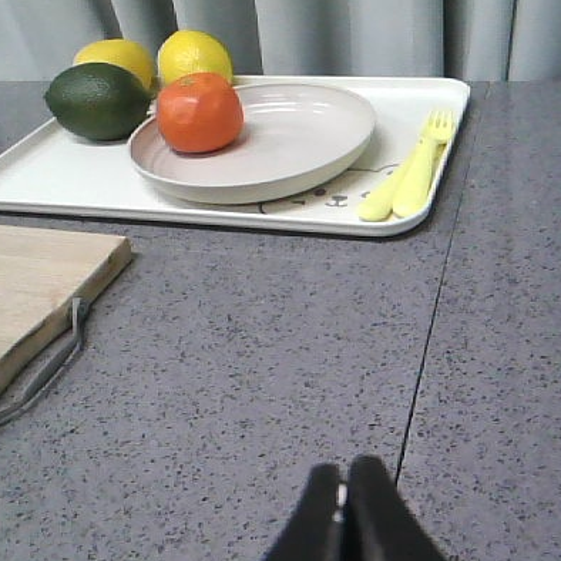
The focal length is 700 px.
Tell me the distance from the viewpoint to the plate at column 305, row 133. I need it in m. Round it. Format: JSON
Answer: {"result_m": 0.61}
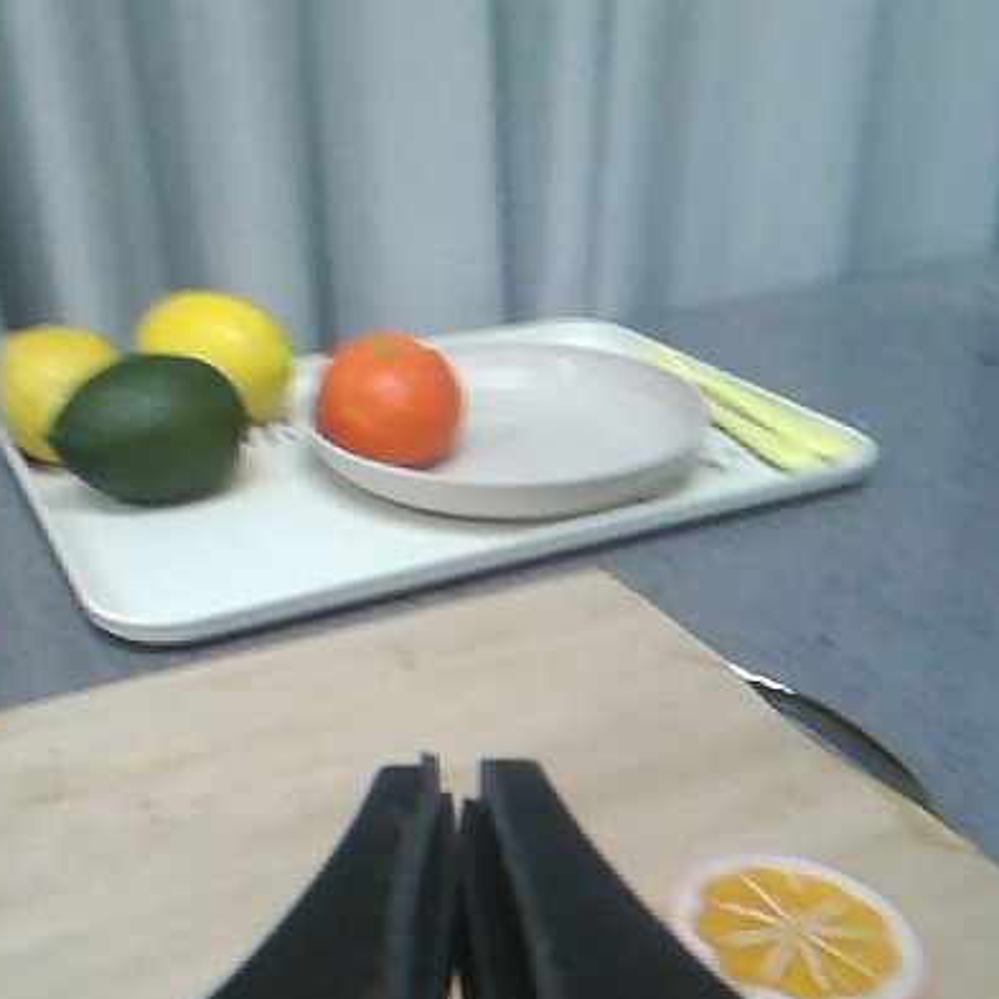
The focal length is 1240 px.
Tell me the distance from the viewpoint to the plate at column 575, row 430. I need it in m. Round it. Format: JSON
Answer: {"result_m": 0.65}
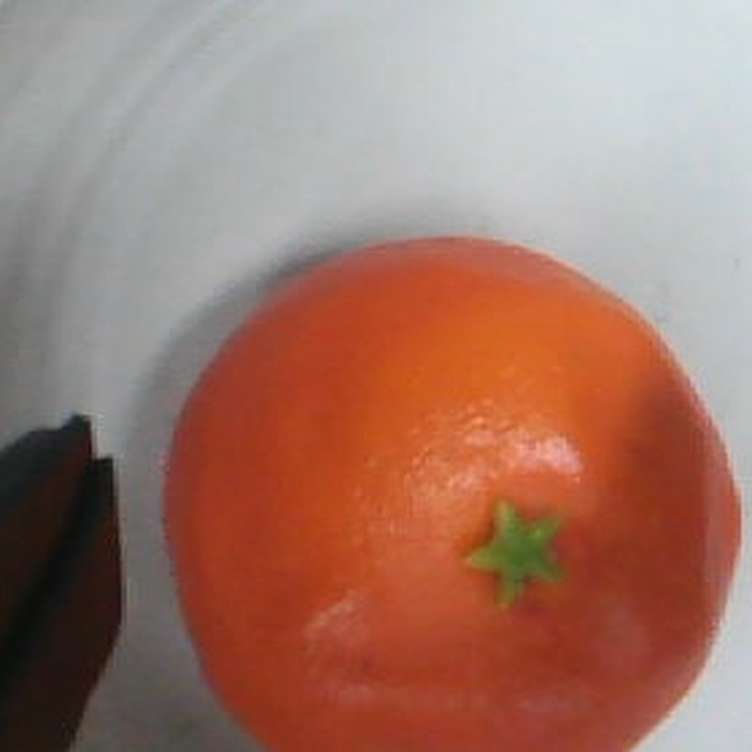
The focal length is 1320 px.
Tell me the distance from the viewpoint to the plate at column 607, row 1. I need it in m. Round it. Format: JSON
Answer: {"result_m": 0.22}
